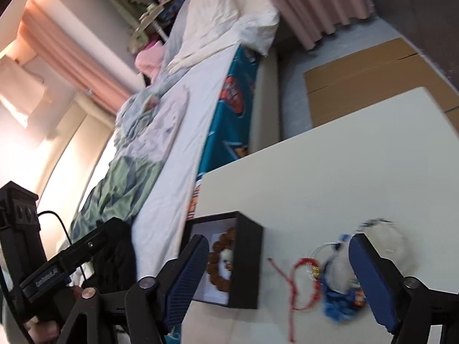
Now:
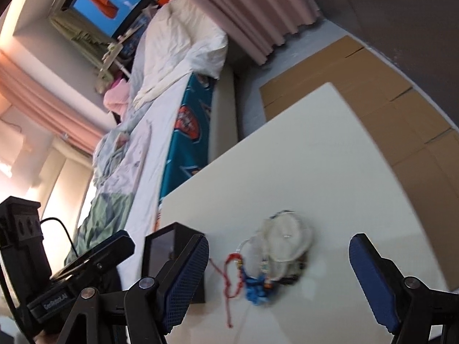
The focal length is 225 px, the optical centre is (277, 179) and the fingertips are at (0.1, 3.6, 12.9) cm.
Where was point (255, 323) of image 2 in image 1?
[324, 341]
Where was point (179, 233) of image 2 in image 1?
[239, 224]
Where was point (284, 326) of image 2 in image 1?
out of view
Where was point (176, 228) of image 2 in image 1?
[237, 217]
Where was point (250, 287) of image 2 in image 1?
[331, 301]
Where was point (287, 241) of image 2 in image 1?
[390, 256]
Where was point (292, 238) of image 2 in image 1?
[396, 253]
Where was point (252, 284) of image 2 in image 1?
[335, 299]
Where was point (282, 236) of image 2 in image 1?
[384, 249]
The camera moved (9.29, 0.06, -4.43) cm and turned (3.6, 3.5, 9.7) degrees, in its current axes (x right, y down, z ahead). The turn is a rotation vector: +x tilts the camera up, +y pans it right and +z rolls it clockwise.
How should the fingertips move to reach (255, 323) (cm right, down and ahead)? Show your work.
In image 1: (324, 341)
Lens distortion: too large to triangulate
Estimated depth ≈ 21.8 cm
Right of the camera ≈ -2.6 cm
Down from the camera ≈ 16.6 cm
From the fingertips = (right, down, depth) - fingertips = (-2.6, 16.6, 21.8) - (0.1, 3.6, 12.9) = (-2.7, 13.0, 8.9) cm
Between the fingers? no
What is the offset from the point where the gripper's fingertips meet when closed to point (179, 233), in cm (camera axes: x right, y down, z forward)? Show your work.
In image 1: (239, 224)
Lens distortion: too large to triangulate
Estimated depth ≈ 29.6 cm
Right of the camera ≈ -14.1 cm
Down from the camera ≈ 7.9 cm
From the fingertips = (right, down, depth) - fingertips = (-14.1, 7.9, 29.6) - (0.1, 3.6, 12.9) = (-14.2, 4.3, 16.7) cm
Between the fingers? no
